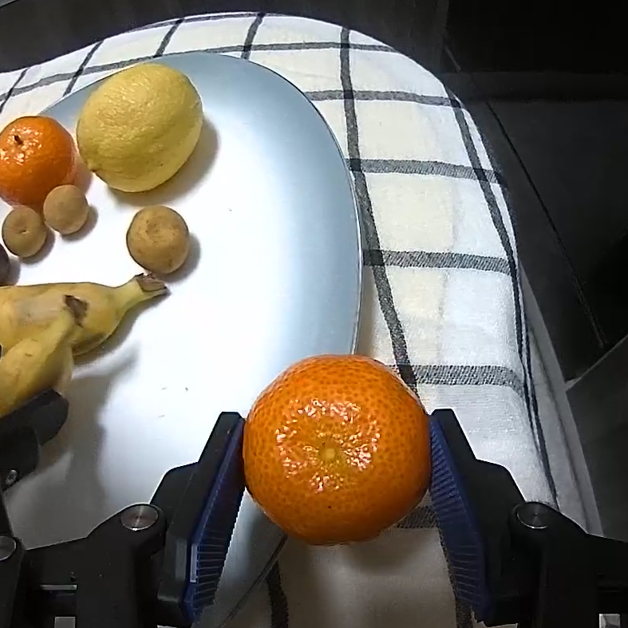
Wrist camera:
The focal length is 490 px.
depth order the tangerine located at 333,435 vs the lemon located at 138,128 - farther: the lemon
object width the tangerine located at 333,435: 4.1 cm
